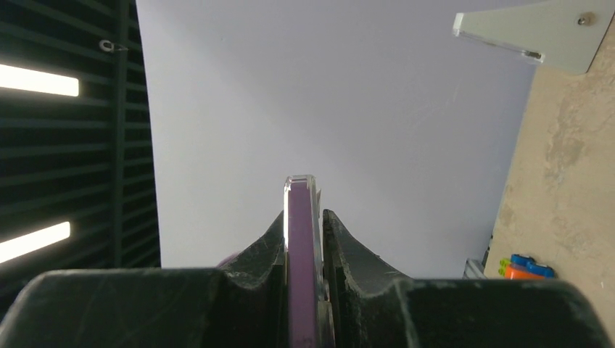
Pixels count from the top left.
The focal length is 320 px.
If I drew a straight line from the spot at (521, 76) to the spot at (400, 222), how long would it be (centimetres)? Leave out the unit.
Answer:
42.6
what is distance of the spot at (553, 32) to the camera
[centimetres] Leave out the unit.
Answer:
46.3
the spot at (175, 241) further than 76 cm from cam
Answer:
yes
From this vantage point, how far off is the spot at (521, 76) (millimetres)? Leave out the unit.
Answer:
665
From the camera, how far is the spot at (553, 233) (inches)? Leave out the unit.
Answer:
19.5
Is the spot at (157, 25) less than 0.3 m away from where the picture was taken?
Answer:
no
